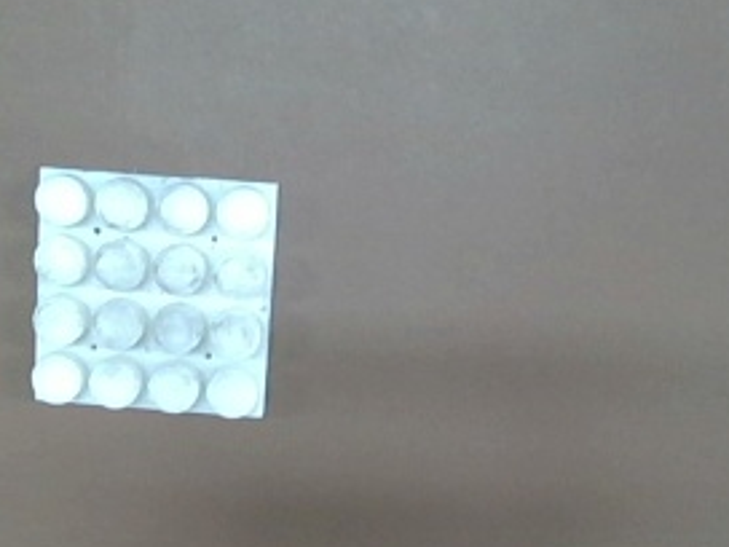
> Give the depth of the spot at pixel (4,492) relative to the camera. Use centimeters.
Approx. 57.6 cm.
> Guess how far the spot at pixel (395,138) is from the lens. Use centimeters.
Approx. 55.7 cm.
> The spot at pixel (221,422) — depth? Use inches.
Approx. 22.5 in.
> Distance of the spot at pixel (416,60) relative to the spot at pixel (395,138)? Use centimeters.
Approx. 4.1 cm.
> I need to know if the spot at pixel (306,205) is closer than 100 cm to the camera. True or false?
True.
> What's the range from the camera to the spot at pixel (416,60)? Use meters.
Approx. 0.553 m.
